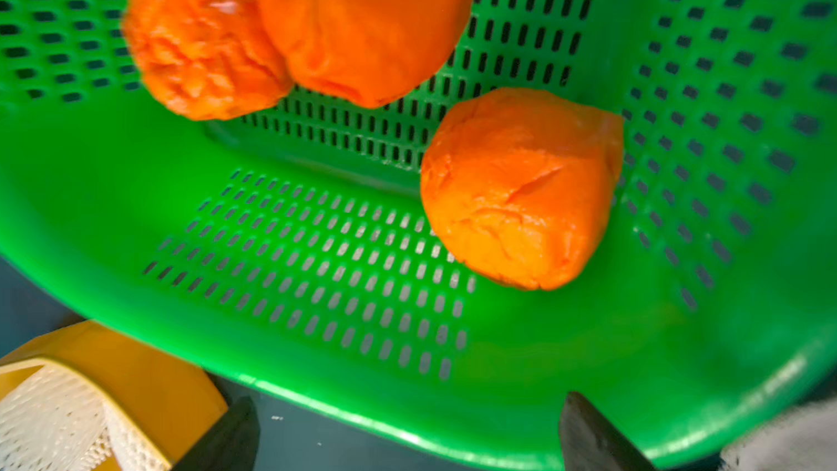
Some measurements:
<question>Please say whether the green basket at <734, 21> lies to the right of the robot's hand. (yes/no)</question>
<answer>Yes</answer>
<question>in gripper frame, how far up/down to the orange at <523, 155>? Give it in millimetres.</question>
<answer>52 millimetres up</answer>
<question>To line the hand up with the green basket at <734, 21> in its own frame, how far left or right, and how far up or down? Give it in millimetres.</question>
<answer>85 millimetres to the right and 86 millimetres up</answer>
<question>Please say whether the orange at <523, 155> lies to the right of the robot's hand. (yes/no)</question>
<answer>Yes</answer>
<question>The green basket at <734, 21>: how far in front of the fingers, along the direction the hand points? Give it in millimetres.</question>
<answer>About 44 millimetres</answer>
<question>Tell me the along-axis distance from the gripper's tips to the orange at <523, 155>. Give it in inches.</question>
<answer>About 1.7 inches</answer>
